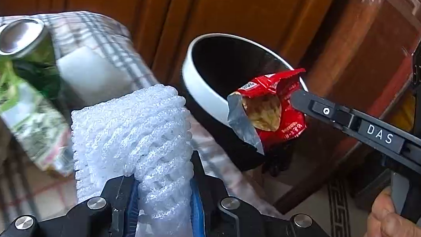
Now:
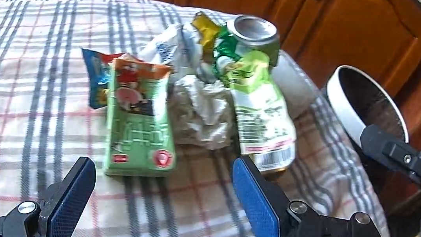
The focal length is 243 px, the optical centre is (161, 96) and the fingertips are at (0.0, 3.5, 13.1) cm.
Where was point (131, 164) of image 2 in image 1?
out of view
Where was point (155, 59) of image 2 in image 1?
out of view
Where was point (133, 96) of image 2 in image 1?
out of view
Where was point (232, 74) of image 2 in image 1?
[0, 90]
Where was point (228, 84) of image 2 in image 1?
out of view
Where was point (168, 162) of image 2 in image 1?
out of view
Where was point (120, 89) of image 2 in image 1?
out of view
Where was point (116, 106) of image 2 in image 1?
out of view
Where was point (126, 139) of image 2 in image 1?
out of view
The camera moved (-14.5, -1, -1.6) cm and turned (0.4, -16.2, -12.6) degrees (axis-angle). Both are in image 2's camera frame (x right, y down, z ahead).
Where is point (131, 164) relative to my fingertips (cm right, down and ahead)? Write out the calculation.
Same point in image 1: out of view, so can't triangulate
Depth by eye ~ 15.1 cm
Right of the camera ~ -2.0 cm
Down from the camera ~ 4.4 cm
Offset = (right, down, depth) - fingertips = (-2.0, 4.4, 15.1) - (0.0, 3.5, 13.1) = (-2.0, 0.9, 2.0) cm
Would the fingertips close on that exact spot? no
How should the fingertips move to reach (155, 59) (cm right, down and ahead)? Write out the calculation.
Same point in image 1: out of view, so can't triangulate
Depth by eye ~ 21.6 cm
Right of the camera = (x - centre x) * depth / focal length = (155 - 161) * 21.6 / 243 = -0.5 cm
Down from the camera = (y - centre y) * depth / focal length = (59 - 96) * 21.6 / 243 = -3.3 cm
Offset = (right, down, depth) - fingertips = (-0.5, -3.3, 21.6) - (0.0, 3.5, 13.1) = (-0.5, -6.8, 8.5) cm
Would the fingertips close on that exact spot? no
